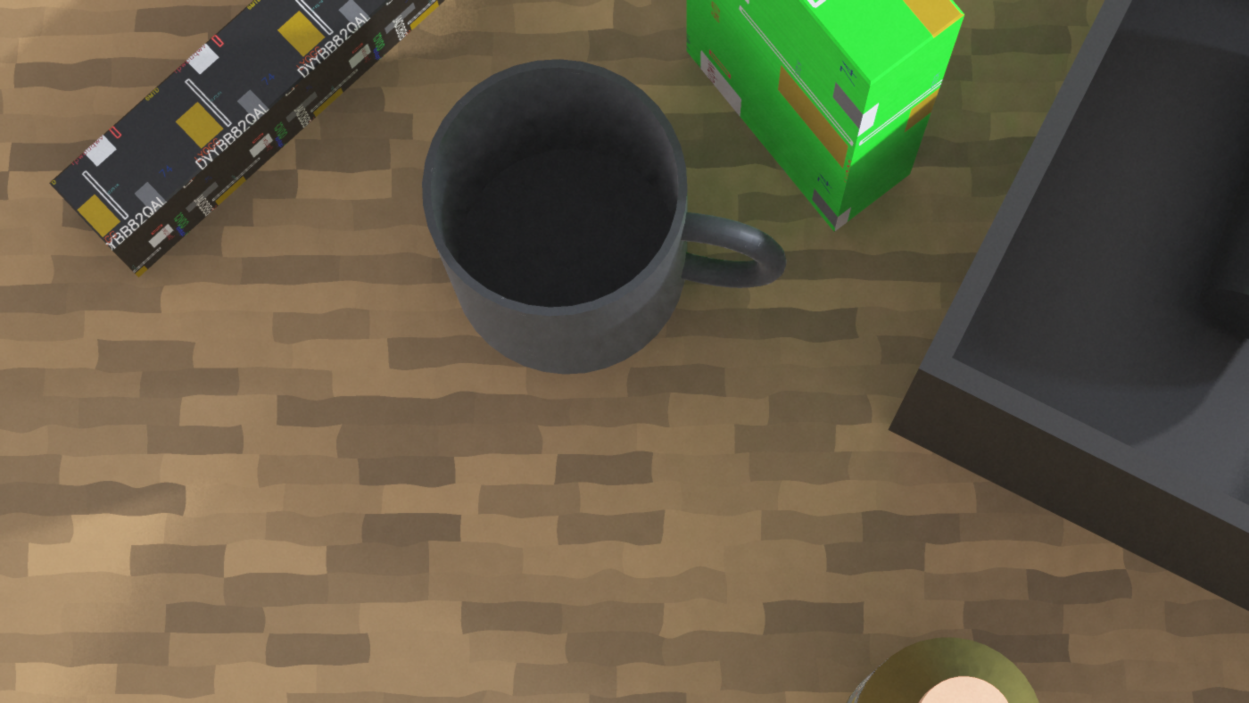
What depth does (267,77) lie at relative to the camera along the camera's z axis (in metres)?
0.882

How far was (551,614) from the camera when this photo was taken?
0.884 metres

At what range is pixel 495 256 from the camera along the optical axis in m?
0.908

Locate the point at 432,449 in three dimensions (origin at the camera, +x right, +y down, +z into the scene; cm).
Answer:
(-7.2, 3.7, 89.8)

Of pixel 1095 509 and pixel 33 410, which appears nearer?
pixel 1095 509

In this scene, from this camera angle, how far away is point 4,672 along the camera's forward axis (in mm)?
885

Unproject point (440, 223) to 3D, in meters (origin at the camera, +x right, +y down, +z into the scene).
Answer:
(-0.064, -0.045, 0.839)

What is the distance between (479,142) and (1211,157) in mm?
279

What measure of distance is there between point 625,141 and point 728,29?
0.210ft

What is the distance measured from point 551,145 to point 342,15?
0.093 metres

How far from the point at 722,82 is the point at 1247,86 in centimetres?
20.1

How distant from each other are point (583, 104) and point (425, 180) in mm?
76

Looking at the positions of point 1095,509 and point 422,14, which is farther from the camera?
point 422,14

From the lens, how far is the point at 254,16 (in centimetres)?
88.7

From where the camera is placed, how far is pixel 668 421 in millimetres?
898

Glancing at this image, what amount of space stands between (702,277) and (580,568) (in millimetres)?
117

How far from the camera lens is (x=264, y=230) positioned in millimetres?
916

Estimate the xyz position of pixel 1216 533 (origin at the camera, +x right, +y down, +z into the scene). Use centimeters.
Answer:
(19.4, 6.0, 78.7)

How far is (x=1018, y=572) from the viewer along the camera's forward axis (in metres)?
0.883

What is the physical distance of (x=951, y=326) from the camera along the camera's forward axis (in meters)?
0.780
